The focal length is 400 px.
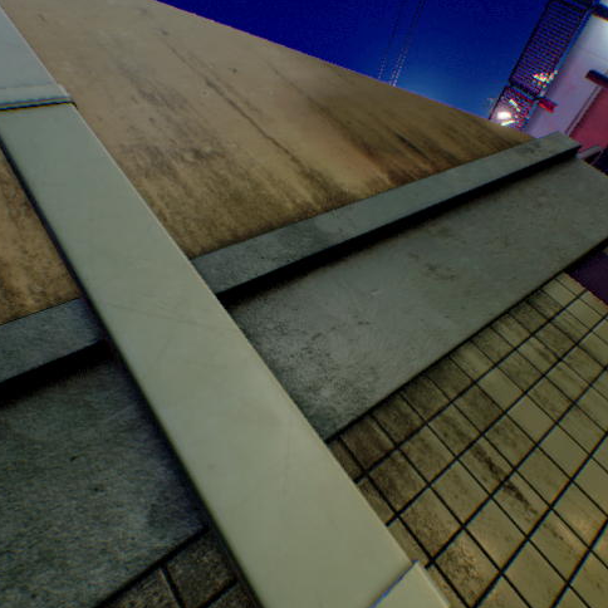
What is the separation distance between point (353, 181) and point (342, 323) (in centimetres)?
97

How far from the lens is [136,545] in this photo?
0.96 m

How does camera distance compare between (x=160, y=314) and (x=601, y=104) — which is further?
(x=601, y=104)

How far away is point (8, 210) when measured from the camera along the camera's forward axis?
161 centimetres

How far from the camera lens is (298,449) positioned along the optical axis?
94 centimetres

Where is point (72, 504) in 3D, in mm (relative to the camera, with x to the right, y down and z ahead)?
(-553, 481, 997)

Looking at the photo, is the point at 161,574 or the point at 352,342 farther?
the point at 352,342

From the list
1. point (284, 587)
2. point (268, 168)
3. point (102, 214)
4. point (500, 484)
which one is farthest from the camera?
point (268, 168)

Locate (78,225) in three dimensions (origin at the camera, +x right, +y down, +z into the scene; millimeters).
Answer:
(-682, -240, 1274)

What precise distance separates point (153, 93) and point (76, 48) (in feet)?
2.11

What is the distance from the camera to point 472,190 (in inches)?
80.6

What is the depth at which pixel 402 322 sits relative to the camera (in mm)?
1511

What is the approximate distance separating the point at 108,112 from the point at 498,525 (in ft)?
8.10

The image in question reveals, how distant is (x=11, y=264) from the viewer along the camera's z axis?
4.77 feet

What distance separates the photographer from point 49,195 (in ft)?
4.39

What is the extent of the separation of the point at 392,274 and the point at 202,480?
3.64 ft

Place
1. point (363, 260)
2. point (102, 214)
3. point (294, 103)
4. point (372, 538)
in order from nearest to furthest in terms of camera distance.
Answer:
point (372, 538), point (102, 214), point (363, 260), point (294, 103)

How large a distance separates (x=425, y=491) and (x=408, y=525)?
0.11 metres

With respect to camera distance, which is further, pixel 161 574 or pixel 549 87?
pixel 549 87

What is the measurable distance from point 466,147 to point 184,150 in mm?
1755

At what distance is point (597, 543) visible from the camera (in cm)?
114

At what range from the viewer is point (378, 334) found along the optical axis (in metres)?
1.46

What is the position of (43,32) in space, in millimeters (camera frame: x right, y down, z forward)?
(-1572, -1654, 2567)
